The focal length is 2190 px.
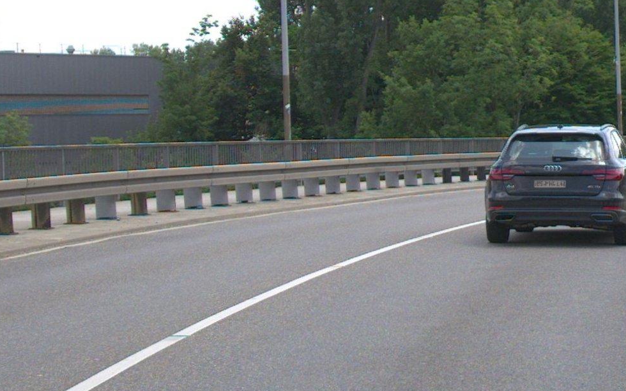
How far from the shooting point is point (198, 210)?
32.7 m

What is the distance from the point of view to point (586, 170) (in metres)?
24.8

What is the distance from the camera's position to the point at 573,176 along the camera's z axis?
2481cm

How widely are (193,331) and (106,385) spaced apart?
302 centimetres

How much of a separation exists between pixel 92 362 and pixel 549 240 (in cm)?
1384

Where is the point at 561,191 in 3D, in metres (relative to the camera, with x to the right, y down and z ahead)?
(2.82, -0.05, 24.77)

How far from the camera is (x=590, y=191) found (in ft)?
81.3

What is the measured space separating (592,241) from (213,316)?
1088 cm

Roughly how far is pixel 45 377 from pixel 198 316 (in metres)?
4.04

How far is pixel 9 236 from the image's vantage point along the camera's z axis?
1012 inches

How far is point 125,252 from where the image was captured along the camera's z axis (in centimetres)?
2456

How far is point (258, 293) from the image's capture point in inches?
740

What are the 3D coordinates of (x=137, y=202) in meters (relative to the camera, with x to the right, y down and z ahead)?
(-2.41, 0.10, 30.09)

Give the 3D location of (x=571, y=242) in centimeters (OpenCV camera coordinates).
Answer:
(311, 57, 2628)

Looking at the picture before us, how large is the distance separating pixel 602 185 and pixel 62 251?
6105mm

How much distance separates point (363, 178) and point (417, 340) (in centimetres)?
2791

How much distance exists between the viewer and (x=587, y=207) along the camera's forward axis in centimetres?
2469

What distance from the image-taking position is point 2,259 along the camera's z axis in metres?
22.8
